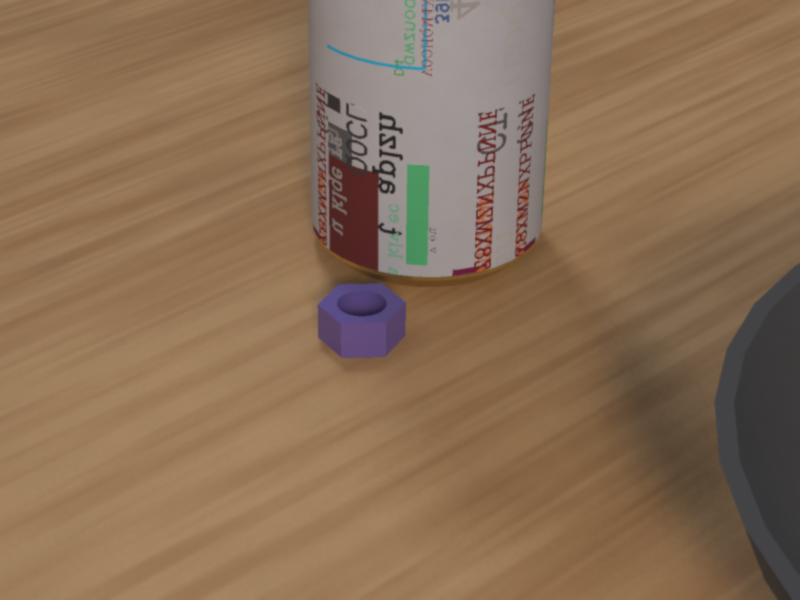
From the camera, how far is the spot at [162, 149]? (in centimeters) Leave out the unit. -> 45.3
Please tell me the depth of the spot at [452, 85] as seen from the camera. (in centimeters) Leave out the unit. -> 36.6
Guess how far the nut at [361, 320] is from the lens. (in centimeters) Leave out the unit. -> 36.6
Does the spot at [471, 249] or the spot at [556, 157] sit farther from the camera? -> spot at [556, 157]
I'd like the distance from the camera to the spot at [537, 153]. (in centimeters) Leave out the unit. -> 39.0
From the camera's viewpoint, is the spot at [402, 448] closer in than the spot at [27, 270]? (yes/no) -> yes
